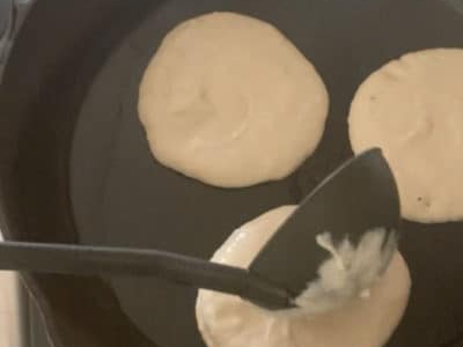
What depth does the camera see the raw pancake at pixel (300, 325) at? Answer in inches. Roughly 27.1 in from the viewpoint.
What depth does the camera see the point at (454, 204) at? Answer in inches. Roughly 28.8 in from the viewpoint.
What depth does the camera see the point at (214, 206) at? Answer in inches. Roughly 28.6 in from the viewpoint.
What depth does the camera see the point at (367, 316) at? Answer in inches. Roughly 27.4 in from the viewpoint.
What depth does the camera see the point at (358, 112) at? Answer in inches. Roughly 29.4 in from the viewpoint.
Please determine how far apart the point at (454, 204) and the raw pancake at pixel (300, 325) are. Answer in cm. That's roughly 10.4 cm.
